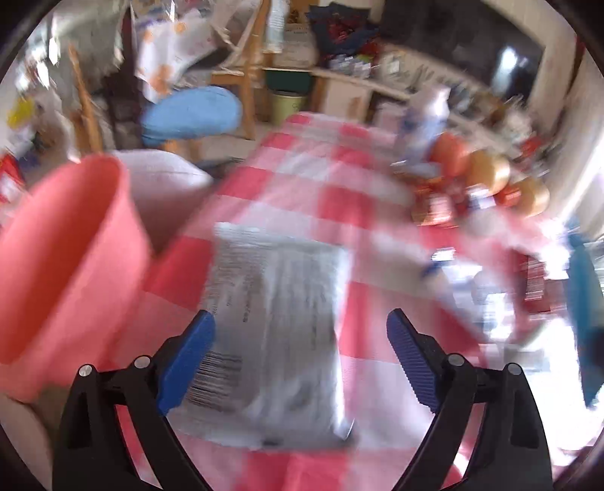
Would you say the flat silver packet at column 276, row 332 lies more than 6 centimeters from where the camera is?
Yes
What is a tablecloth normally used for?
It is used to cover and protect a table.
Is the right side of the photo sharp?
No, it's blurry.
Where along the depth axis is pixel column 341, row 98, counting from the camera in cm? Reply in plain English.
Pixel column 341, row 98 sits about 110.3 centimeters away.
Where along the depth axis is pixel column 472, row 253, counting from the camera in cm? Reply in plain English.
About 20.6 centimeters.
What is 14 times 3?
14 times 3 is 42.
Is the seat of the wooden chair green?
No, it's blue.
